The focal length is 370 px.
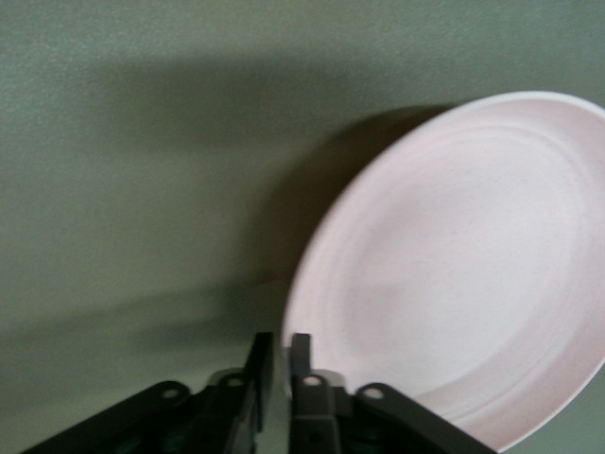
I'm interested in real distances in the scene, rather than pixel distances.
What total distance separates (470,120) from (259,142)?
0.296 ft

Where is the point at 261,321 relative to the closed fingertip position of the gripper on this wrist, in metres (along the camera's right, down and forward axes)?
(-0.011, -0.019, 0.012)

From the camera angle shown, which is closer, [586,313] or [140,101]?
[140,101]

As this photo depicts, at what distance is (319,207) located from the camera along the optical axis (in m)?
0.165

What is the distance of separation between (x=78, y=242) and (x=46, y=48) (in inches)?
2.69

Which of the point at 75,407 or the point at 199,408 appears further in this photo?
the point at 75,407

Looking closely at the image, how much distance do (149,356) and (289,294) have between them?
70mm

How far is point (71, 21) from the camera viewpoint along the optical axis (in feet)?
0.389

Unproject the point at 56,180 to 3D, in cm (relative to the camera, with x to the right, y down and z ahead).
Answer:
(-9.1, -1.9, 13.3)

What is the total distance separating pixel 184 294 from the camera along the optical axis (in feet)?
0.528

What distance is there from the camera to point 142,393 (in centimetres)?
11.1

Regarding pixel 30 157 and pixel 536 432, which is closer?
pixel 30 157

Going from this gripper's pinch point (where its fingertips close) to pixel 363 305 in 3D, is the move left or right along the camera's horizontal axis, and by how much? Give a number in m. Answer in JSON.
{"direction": "right", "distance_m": 0.039}

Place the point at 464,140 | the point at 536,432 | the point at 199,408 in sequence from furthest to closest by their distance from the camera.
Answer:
the point at 536,432, the point at 464,140, the point at 199,408

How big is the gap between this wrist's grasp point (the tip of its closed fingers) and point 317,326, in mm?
25

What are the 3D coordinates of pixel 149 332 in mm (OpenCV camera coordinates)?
(-69, 45, 163)

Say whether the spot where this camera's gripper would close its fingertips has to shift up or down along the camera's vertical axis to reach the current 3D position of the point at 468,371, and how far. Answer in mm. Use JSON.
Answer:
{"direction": "down", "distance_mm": 22}

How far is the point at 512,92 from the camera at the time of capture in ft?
0.562

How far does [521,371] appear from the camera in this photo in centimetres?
21.9

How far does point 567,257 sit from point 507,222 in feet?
0.172

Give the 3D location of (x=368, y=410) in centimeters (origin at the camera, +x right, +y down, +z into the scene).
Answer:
(1.8, 5.1, 10.4)

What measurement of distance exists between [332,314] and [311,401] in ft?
0.237

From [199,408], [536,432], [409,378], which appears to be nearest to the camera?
[199,408]

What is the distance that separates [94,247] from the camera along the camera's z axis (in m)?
0.144

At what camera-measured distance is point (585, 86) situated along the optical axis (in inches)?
7.13

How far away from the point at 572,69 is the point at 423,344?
15.7 cm

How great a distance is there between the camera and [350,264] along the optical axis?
0.565 ft
